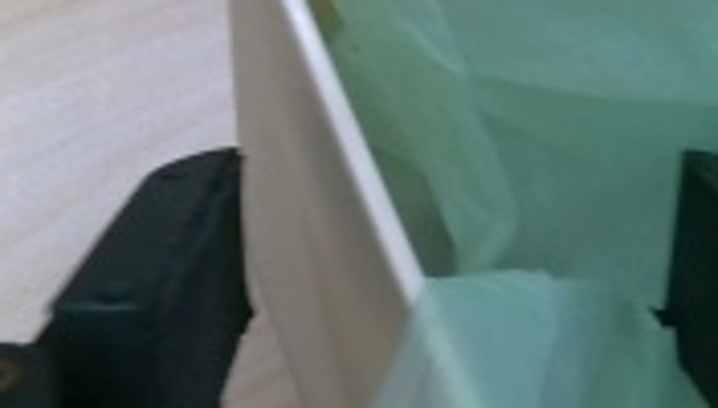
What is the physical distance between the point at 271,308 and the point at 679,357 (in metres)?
0.122

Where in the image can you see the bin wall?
(312, 193)

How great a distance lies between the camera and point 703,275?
0.092 meters

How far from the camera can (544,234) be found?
0.373 ft

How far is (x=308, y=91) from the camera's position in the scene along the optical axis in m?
0.090

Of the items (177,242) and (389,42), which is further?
(389,42)

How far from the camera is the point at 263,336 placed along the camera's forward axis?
0.697 feet

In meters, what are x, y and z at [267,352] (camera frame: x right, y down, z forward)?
(-0.021, 0.035, 0.212)

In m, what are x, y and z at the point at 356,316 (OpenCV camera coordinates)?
(0.000, 0.013, 0.103)

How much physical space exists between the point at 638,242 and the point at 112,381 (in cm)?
6.9

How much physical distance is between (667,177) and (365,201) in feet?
0.137

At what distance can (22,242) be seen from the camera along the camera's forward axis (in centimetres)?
21.1

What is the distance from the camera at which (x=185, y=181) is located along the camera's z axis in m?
0.097

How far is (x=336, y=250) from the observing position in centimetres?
10.1

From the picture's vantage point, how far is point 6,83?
0.222 meters

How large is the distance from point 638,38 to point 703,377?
4.1 centimetres
